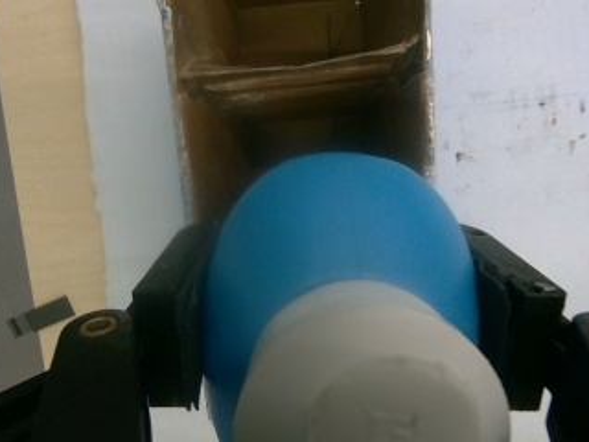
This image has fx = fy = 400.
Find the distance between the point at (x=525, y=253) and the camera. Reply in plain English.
33.2 cm.
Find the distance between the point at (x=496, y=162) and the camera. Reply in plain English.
32.5 cm.
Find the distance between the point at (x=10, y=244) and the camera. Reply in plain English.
103.4 cm.
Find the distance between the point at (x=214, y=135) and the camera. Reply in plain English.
20.6 cm.
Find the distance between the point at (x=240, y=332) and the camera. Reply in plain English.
7.4 cm.
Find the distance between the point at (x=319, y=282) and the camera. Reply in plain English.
7.1 cm.
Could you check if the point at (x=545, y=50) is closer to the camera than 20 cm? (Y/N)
N
